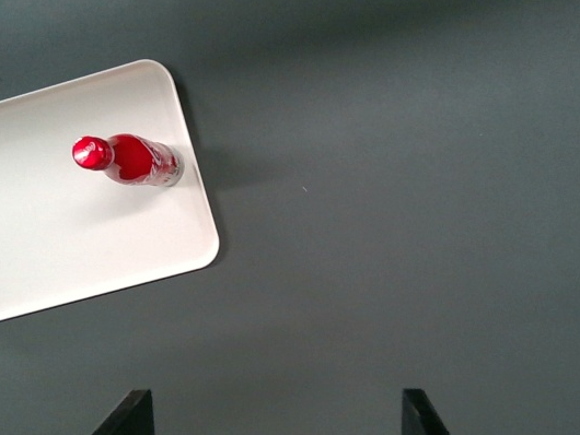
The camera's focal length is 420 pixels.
Before grasping the point at pixel (129, 159), what lateral and vertical alignment move is needed? Measure in millimetres. Left by 154 mm and up by 110 mm.
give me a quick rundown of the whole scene A white tray with rounded corners sits on a plain dark surface, partly cut off by the left side of the view. A small bottle with a red cap and red contents is on the tray. The rest of the surface is mostly empty, and two dark gripper tips show at the bottom edge.
how far in front of the tool tip is the point at pixel (129, 159), along the approach
Measure in millimetres. 263 mm.
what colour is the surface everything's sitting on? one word Grey
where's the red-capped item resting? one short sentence It is on the white tray, near the tray's right edge.
